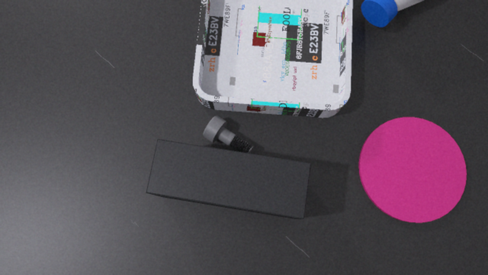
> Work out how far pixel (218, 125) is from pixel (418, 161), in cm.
18
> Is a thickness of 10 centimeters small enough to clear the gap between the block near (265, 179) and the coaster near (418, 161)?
No.
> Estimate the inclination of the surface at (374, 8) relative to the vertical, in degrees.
0
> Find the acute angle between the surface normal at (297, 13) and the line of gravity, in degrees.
0
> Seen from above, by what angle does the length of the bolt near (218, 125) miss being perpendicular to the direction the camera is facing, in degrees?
33
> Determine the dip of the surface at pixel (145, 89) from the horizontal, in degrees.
0
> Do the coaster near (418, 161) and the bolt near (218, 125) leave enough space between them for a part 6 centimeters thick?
Yes.
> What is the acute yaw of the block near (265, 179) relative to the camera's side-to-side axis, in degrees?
9
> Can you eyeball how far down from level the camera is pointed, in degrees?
78
